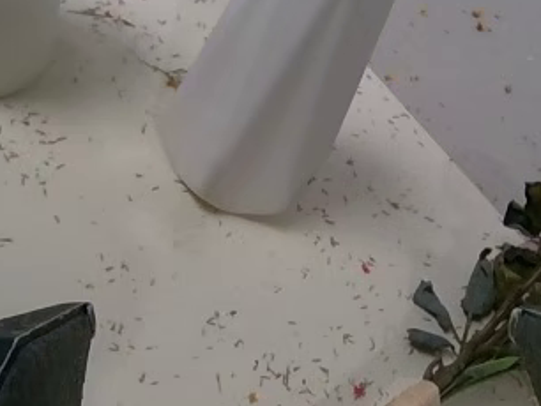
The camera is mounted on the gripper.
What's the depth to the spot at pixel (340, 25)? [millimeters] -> 249mm
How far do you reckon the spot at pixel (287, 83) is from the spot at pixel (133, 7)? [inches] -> 5.9in
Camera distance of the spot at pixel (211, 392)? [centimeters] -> 26.2cm
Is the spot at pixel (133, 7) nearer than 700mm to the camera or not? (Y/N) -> Y
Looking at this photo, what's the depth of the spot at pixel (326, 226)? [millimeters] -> 338mm
